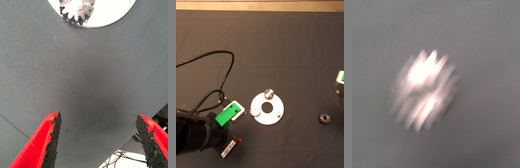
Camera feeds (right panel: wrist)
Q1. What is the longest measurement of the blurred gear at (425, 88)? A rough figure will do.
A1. about 6 centimeters

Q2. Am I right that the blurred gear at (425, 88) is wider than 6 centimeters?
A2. no

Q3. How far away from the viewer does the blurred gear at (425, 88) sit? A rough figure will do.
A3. about 21 centimeters

